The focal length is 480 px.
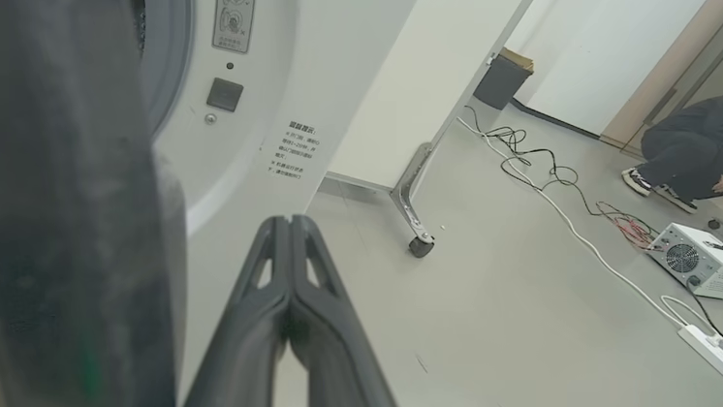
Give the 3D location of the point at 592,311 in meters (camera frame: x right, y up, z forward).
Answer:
(0.612, -0.287, 1.413)

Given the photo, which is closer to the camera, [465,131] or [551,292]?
[551,292]

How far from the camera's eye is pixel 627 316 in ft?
4.916

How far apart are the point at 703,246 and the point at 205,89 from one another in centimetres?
202.5

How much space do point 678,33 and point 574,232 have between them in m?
1.850

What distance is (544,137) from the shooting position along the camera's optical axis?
2911mm

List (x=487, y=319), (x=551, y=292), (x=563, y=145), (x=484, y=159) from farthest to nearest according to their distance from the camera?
(x=563, y=145), (x=484, y=159), (x=551, y=292), (x=487, y=319)

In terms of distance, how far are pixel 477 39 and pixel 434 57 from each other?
0.104 metres

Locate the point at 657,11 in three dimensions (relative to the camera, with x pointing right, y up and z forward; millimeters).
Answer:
(1657, 1089, 2829)

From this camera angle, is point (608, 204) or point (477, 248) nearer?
point (477, 248)

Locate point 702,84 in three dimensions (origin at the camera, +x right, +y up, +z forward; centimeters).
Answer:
(195.2, 69.3, 297.2)

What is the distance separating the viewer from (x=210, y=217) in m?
0.358

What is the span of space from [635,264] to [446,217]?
83.7 centimetres

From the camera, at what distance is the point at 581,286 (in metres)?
1.513

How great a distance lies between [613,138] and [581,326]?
7.610 feet

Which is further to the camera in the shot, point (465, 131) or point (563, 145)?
point (563, 145)

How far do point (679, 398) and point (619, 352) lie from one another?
0.505 ft

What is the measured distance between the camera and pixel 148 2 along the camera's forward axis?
0.262 metres

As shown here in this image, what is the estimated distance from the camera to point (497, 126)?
2657 mm

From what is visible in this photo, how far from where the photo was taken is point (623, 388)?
1.184 meters

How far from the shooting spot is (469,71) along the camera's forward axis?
1128 mm

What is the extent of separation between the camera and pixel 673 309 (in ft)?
5.550

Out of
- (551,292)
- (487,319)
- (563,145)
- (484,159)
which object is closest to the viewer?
(487,319)
